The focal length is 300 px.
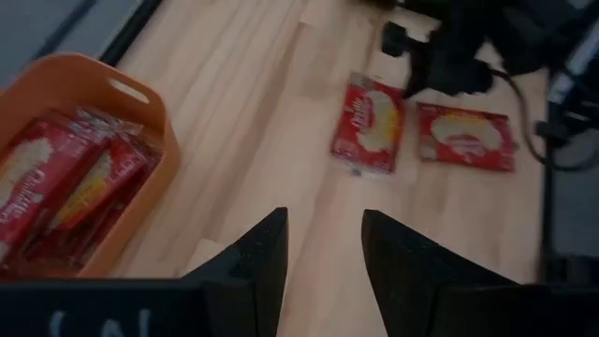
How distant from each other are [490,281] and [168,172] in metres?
0.423

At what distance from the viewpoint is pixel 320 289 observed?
0.427 m

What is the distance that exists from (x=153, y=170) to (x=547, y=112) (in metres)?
0.661

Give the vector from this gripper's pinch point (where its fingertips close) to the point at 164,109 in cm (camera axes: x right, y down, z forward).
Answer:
(-17.7, -9.5, 25.8)

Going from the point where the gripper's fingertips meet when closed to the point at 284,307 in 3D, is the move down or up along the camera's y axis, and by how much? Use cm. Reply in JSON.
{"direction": "down", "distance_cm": 16.7}

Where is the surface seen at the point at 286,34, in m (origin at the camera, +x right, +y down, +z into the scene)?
(-0.028, -0.263, 0.580)

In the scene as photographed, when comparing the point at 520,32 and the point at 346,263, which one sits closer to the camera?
the point at 520,32

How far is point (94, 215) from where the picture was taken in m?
0.368

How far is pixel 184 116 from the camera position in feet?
1.617

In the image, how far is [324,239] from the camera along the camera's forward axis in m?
0.451

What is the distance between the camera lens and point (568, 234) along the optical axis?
47.2 centimetres

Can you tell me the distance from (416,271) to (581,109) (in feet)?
2.607

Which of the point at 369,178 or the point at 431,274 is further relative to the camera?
the point at 369,178

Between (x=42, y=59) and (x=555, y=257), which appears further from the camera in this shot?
(x=555, y=257)

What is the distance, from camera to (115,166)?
372mm

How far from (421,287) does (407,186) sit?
45.2 centimetres

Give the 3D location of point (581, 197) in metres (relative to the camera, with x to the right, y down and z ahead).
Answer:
(0.465, 0.044, 0.498)

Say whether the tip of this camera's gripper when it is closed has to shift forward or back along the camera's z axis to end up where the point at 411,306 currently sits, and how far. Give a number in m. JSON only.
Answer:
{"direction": "back", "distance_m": 0.038}

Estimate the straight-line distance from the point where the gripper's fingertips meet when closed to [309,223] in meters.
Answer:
0.353

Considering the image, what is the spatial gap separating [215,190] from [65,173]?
18.2 cm

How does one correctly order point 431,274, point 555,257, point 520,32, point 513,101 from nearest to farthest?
point 431,274 < point 520,32 < point 555,257 < point 513,101

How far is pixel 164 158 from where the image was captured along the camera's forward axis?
37.6 cm

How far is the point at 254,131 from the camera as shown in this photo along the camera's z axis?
0.498 m

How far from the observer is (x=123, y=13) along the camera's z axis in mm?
556

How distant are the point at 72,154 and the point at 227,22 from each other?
0.372m

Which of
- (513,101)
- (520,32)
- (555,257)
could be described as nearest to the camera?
(520,32)

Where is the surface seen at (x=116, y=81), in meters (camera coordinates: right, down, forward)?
(-0.258, -0.124, 0.418)
